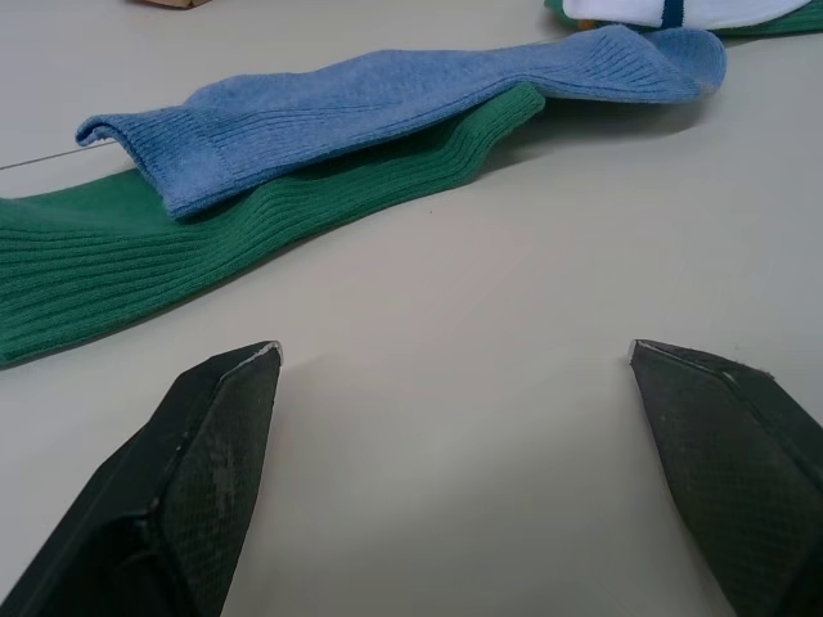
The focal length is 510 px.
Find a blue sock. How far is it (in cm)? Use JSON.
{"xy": [385, 95], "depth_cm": 17.6}
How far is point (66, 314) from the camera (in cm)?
12.8
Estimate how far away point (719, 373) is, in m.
0.073
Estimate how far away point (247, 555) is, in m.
0.086
